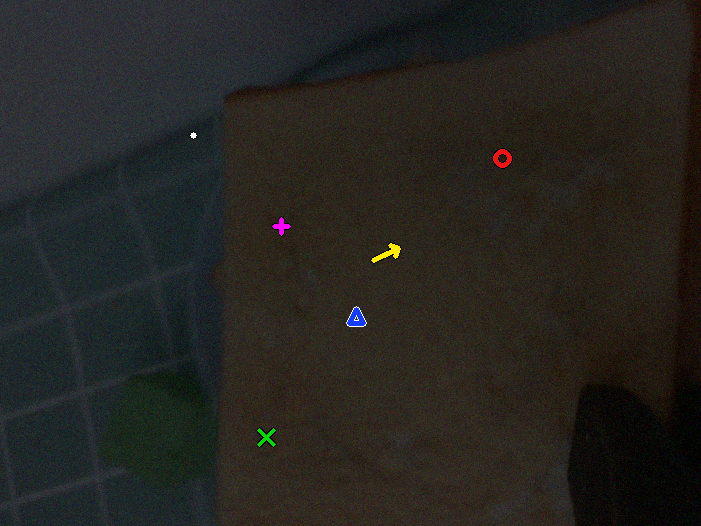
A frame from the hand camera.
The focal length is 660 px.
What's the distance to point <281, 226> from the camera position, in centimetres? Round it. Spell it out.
sixteen centimetres
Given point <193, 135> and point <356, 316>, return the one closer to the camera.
point <356, 316>
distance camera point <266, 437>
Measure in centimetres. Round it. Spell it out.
sixteen centimetres
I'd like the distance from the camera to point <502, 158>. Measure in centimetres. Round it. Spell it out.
thirteen centimetres
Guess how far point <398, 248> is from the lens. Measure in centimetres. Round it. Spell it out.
fourteen centimetres
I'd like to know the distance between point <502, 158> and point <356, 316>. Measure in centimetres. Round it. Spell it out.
five centimetres
